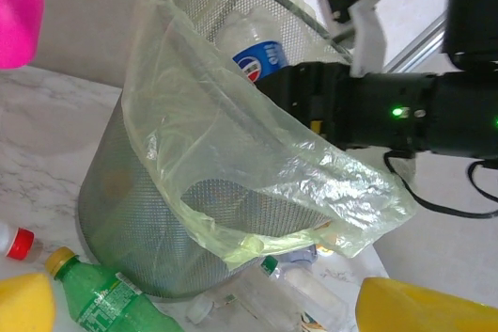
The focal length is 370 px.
- Is nudging the green bottle at (119, 317) to the left in the camera frame the way to close the gap between it and the gripper?
- no
- If you covered the half of the photo that does show the green bottle at (119, 317), which half would stay visible, right or left?
- right
